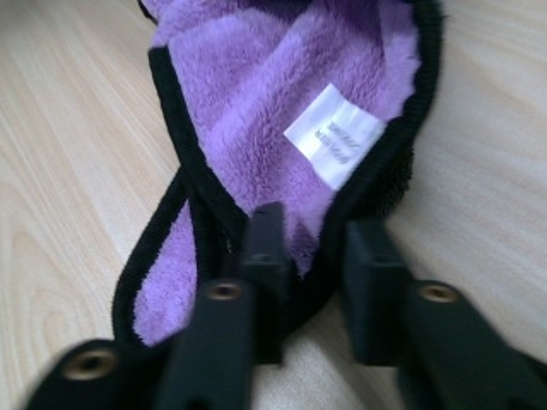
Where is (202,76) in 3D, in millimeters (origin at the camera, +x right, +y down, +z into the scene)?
(-30, -55, 159)

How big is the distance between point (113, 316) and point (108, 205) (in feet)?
0.22

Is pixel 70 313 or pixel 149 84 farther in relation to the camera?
pixel 149 84

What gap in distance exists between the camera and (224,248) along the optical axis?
0.359ft

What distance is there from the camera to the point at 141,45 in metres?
0.21

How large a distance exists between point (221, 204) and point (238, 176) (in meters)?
0.01

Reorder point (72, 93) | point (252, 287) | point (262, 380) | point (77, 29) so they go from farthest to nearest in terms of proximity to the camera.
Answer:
point (77, 29)
point (72, 93)
point (262, 380)
point (252, 287)

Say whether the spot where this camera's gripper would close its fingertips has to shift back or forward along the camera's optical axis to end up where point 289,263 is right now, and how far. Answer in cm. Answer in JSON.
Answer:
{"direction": "back", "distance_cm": 1.8}

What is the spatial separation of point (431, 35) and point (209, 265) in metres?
0.09

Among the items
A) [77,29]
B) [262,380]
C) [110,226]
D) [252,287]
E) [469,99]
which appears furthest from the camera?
[77,29]

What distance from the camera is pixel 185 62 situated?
0.16 m

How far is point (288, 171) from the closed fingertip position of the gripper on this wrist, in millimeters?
20

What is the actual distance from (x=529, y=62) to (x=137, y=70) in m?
0.18

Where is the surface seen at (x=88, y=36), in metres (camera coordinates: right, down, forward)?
(-0.121, -0.110, 0.241)

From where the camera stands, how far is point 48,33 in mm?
261

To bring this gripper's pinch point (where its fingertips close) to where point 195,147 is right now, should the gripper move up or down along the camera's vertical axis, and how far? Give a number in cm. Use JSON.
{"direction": "up", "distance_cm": 2.7}

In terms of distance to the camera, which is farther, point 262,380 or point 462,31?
point 462,31

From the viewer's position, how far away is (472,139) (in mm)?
124

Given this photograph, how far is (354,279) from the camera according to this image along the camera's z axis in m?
0.08

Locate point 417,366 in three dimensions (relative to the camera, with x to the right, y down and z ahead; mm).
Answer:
(22, 25, 56)

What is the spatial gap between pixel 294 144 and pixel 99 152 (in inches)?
4.14

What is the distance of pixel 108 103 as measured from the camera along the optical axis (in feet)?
0.65

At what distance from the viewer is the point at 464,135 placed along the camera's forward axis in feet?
0.41

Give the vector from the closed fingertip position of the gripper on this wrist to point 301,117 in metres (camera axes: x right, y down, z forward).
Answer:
(0.001, -0.038, 0.021)

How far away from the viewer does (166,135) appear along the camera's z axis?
17.1 cm

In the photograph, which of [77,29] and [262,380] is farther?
[77,29]
